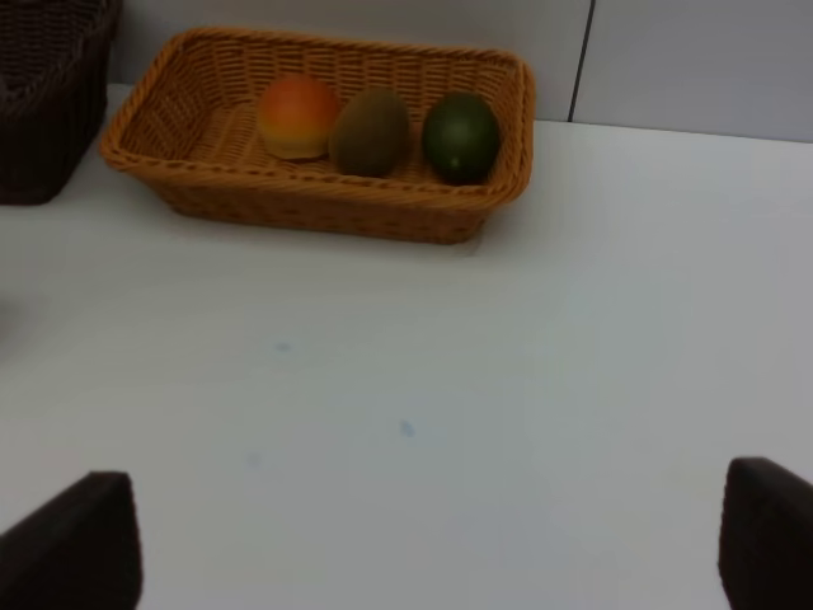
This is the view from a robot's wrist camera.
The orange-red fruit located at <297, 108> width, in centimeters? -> Somewhere near 6.0 centimeters.
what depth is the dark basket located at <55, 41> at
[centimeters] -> Depth: 68.1 centimeters.
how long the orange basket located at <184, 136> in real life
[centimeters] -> It's about 29.5 centimeters long.
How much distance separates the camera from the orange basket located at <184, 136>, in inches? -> The orange basket located at <184, 136> sits about 24.8 inches away.
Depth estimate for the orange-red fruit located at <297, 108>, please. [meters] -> Maybe 0.603 meters.
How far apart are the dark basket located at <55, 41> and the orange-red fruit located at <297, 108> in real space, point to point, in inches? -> Around 9.8 inches.
